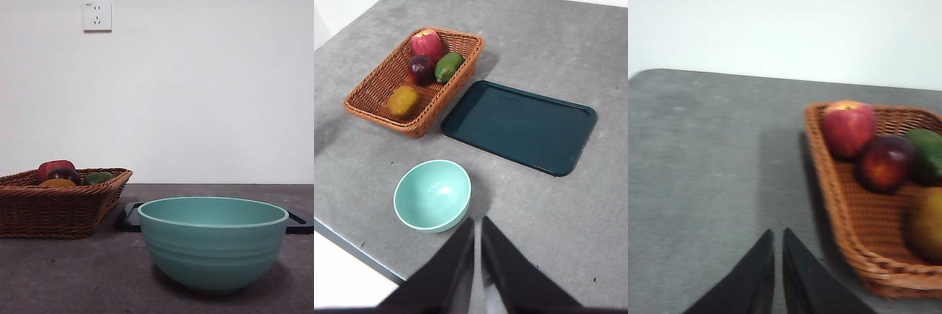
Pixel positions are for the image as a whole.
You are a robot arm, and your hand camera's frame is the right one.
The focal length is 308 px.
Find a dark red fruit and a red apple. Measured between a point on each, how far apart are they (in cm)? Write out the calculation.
Dark red fruit: pixel (886, 162), depth ≈ 33.0 cm
Red apple: pixel (849, 127), depth ≈ 37.3 cm
Offset in the image plane ≈ 5.1 cm
Depth offset = 37.3 - 33.0 = 4.3 cm
Distance = sqrt(offset in the image plane^2 + depth offset^2) = sqrt(5.1^2 + 4.3^2) = 6.7 cm
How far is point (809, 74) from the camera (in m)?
0.720
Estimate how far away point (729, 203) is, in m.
0.337
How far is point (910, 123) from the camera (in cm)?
44.8
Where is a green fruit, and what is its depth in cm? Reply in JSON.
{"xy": [931, 153], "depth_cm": 35.2}
